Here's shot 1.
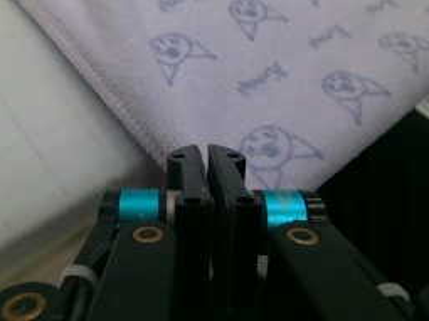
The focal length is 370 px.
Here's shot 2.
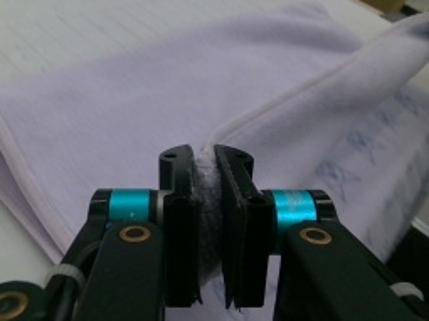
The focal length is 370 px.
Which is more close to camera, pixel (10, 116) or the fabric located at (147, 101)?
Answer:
pixel (10, 116)
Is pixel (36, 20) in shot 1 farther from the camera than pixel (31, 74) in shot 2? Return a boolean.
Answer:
false
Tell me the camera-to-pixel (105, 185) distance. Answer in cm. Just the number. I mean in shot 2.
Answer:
16.7
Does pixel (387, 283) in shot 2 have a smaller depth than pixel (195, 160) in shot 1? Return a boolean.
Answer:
true
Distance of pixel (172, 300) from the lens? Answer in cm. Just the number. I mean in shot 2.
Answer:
8.0
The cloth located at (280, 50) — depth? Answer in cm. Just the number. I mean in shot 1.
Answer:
17.3
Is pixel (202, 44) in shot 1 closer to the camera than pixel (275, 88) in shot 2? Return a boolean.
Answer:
true
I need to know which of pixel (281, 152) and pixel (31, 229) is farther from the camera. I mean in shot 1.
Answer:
pixel (281, 152)
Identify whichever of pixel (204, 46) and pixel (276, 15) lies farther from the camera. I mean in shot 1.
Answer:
pixel (276, 15)
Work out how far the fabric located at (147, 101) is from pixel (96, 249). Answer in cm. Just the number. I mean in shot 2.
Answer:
16.2
